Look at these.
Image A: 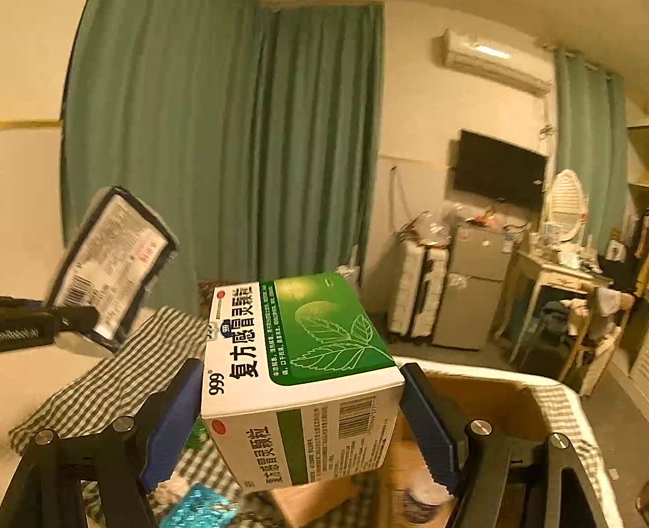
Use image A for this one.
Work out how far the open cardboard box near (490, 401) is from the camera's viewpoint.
38.4 cm

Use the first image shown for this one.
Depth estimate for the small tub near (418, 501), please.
25.3 cm

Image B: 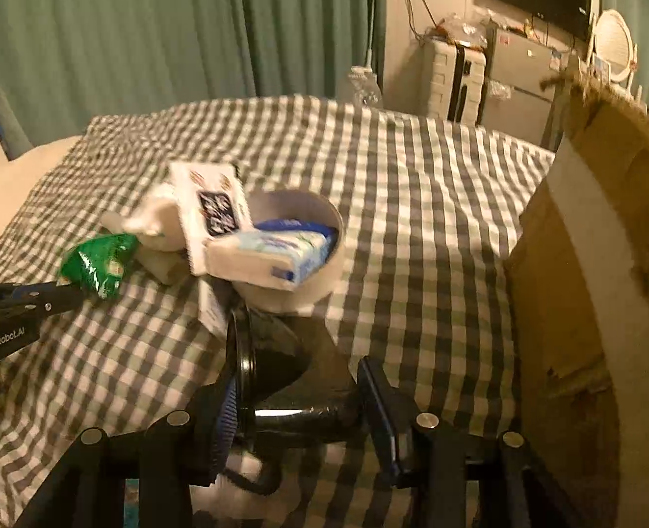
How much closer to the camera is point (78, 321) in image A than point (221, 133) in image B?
13.9 cm

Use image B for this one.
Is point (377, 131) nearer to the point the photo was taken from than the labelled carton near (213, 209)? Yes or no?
no

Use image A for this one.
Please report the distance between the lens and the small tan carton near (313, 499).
28.9 cm

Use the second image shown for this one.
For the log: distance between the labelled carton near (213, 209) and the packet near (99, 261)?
9.1 cm

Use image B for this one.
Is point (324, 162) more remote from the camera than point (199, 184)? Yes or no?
yes

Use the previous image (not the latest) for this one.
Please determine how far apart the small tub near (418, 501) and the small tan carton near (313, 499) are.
12.9 cm

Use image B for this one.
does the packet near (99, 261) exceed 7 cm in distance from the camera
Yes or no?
yes

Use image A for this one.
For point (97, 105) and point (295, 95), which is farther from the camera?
point (295, 95)

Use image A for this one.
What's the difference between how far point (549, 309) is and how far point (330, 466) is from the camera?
129.6 cm

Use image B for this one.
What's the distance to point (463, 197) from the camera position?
23.8 cm

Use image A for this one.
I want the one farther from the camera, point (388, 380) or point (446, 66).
point (446, 66)

